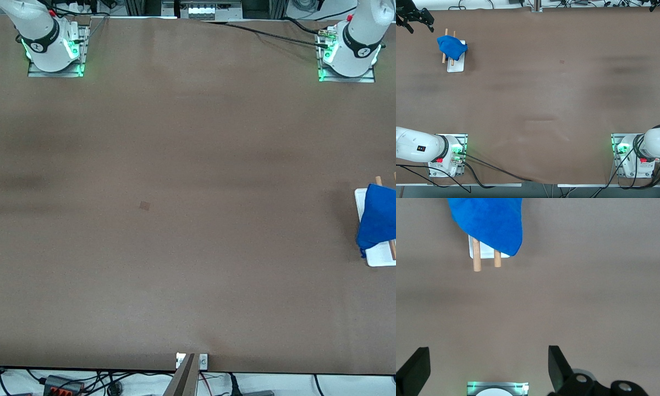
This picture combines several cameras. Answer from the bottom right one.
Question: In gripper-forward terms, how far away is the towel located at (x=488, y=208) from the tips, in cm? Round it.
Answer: Estimated 21 cm.

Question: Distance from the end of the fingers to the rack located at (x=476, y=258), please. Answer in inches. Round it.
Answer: I'd put it at 10 in.

